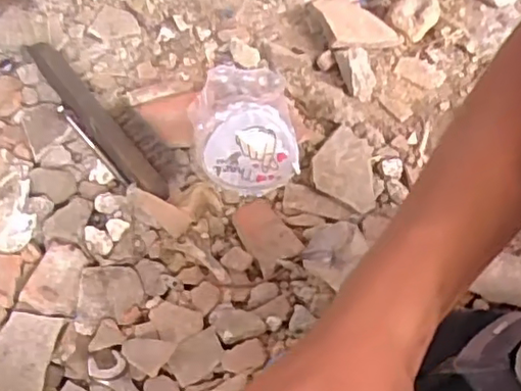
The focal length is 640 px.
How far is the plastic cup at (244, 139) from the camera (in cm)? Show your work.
Opposite edges: (244, 69), (244, 196)
Real size across the line of sight ≈ 12.3 cm
Size in pixels = 196 − 69 = 127 px
Distance from the camera = focal length × real size / size in pixels = 640 × 12.3 / 127 = 62.0 cm
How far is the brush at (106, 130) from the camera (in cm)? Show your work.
Opposite edges: (33, 45), (161, 198)
Real size across the line of sight ≈ 20.1 cm
Size in pixels = √((161 − 33)² + (198 − 45)²) = 199 px
Distance from the camera = focal length × real size / size in pixels = 640 × 20.1 / 199 = 64.6 cm
